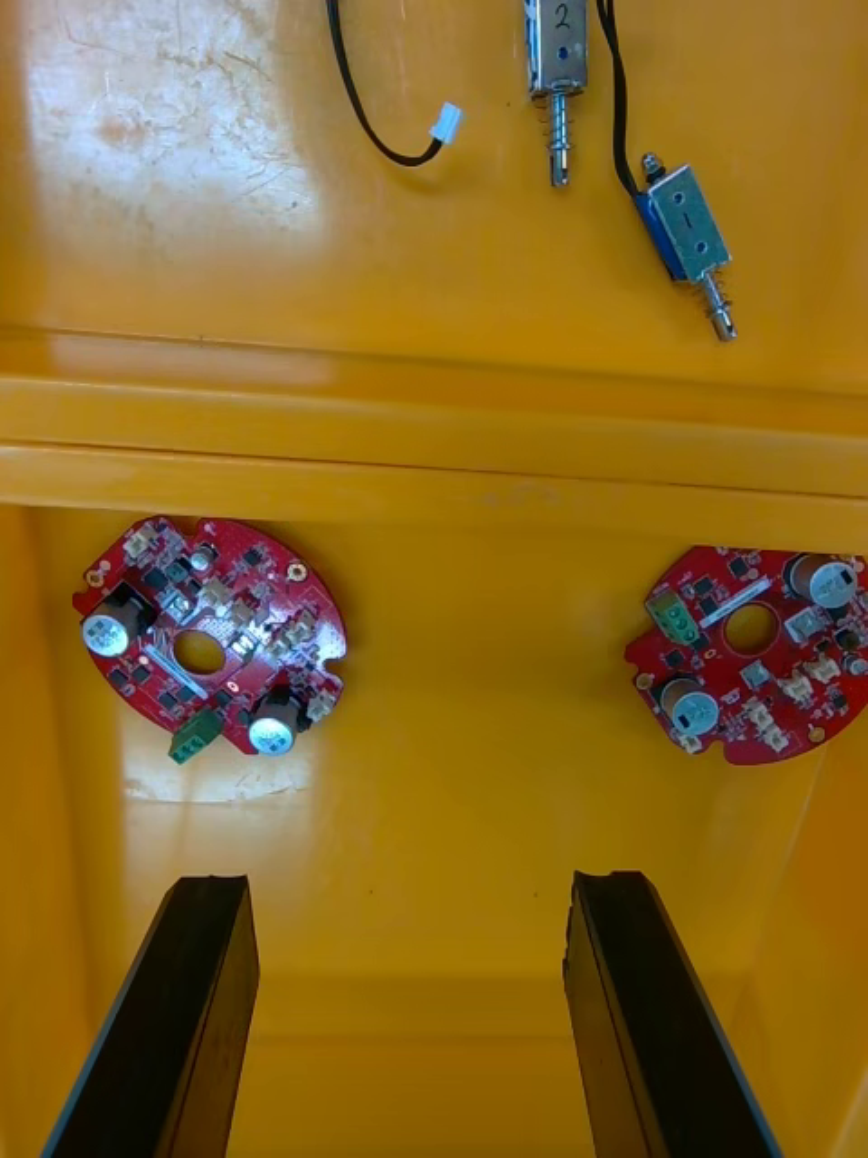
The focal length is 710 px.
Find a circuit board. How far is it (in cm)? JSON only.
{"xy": [266, 617], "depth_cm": 24.0}
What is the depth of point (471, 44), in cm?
19.5
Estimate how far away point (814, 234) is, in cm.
21.7
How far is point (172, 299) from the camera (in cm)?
21.4
